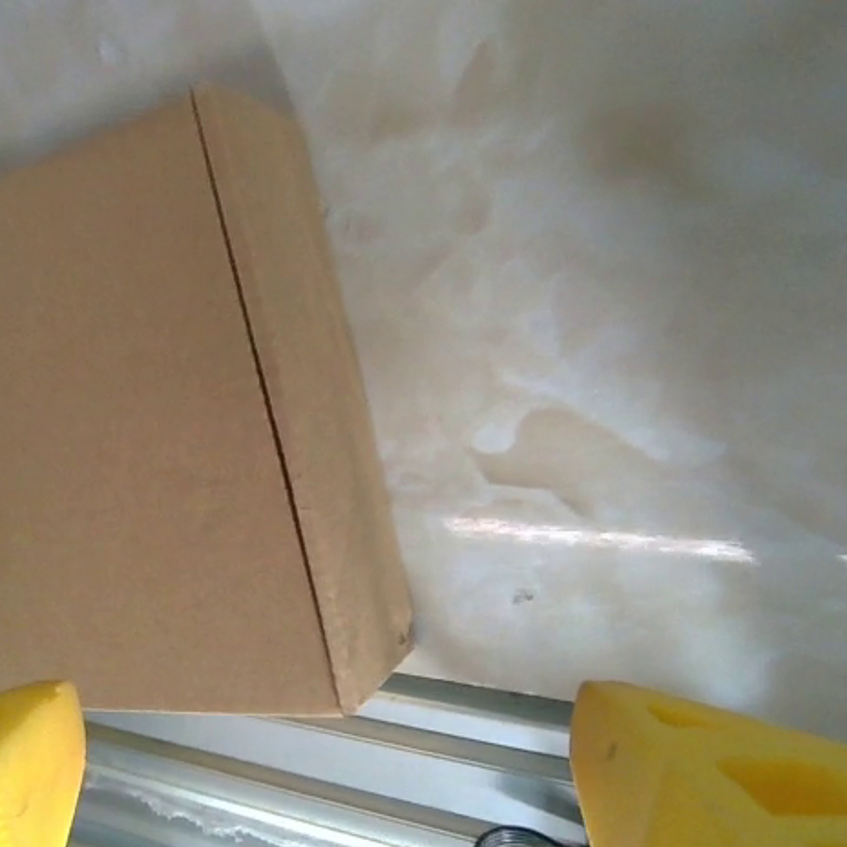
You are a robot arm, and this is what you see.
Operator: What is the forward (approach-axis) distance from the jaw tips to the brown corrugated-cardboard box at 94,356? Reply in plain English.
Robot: Only counting the approach direction, the brown corrugated-cardboard box at 94,356 is forward of the fingertip plane by 10.6 centimeters.
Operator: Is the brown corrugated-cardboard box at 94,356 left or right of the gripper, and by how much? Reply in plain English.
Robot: For the fingers to line up with the brown corrugated-cardboard box at 94,356, the hand should shift 5.9 centimeters left.
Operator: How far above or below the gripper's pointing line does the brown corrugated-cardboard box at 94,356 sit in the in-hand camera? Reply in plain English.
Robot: The TCP, moving up or down in the tool frame to center on the brown corrugated-cardboard box at 94,356, needs to go 1.3 centimeters up.
